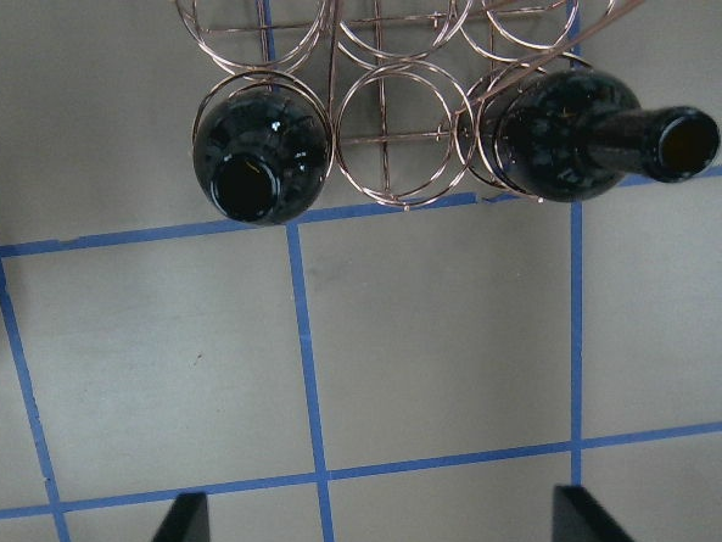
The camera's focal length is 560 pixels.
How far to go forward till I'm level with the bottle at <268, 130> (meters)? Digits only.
0.122

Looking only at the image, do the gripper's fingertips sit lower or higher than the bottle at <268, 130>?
lower

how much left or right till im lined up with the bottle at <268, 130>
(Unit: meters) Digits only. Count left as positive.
+0.044

